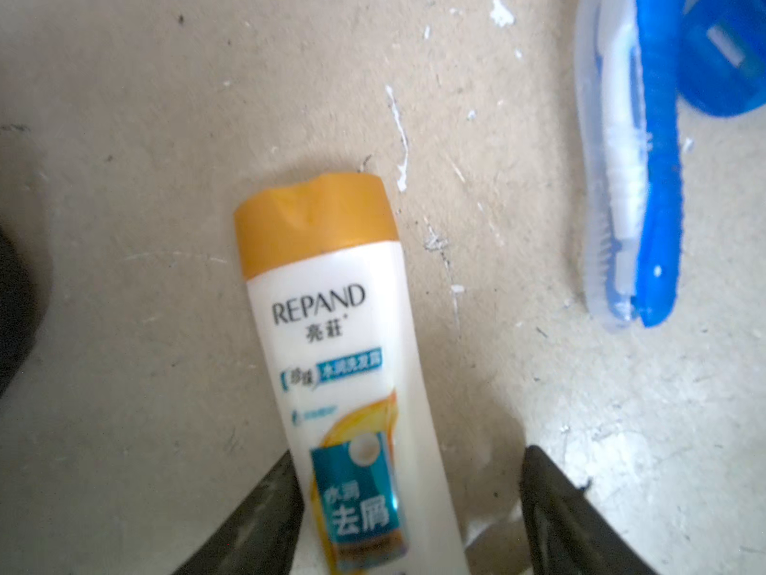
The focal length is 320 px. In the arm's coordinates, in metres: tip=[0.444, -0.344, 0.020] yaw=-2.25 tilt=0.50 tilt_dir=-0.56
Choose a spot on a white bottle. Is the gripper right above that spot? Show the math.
White bottle: at (318, 242)
Going straight down, the gripper lands at: (413, 466)
Error right in the picture ≈ -0.020 m
Error up in the picture ≈ 0.058 m
Picture right, in the arm's axes = (cos(yaw), sin(yaw)) = (cos(-2.25), sin(-2.25)) = (-0.628, -0.778)
Picture up, in the arm's axes = (-sin(yaw), cos(yaw)) = (0.778, -0.628)
Move = error right · picture right + error up · picture up = -0.020 · (-0.628, -0.778) + 0.058 · (0.778, -0.628) = (0.058, -0.021) m
New position = tip + move = (0.444, -0.344) + (0.058, -0.021) = (0.502, -0.365) m
Distance to move = √(0.058² + (-0.021)²) = 0.062 m
Lined up (within 0.02 m)? 0.062 ≥ 0.02, so no
